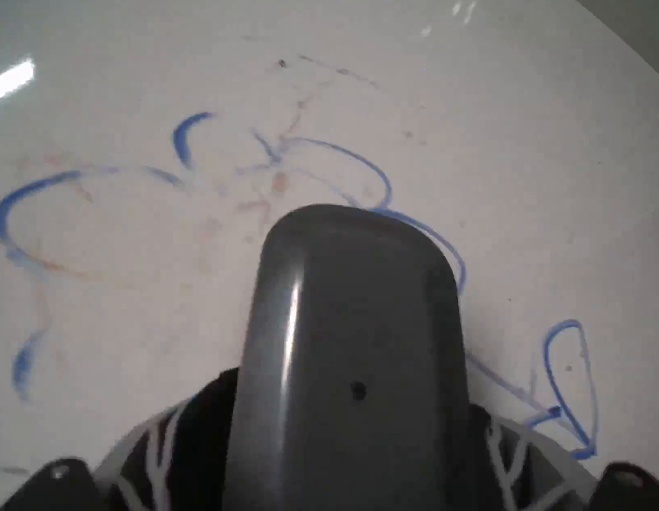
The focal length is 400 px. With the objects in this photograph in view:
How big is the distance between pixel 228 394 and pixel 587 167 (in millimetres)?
275

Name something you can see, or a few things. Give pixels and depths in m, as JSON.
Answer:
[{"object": "petals", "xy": [181, 138], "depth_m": 0.148}, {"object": "eraser", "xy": [352, 407], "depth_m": 0.082}]

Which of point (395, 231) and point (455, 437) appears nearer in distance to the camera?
point (455, 437)

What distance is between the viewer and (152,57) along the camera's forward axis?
0.543 feet

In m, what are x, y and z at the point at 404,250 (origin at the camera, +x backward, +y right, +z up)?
(-0.113, 0.021, 0.002)

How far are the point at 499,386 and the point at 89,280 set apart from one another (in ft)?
0.468

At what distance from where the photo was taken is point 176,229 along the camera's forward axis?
0.128 metres

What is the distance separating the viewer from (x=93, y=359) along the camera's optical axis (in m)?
0.100

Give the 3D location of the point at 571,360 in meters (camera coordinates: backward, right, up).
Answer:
(-0.159, 0.106, -0.044)

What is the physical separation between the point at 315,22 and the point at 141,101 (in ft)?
0.393

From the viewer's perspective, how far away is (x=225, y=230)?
13.5cm

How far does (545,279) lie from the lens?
18.0 centimetres

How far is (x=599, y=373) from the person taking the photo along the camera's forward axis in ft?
0.532

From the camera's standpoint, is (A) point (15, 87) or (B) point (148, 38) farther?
(B) point (148, 38)

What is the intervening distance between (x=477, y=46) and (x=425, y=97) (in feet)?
0.359

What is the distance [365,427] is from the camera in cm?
8.1

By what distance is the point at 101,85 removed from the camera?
149 mm

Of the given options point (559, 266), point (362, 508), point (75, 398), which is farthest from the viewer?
point (559, 266)
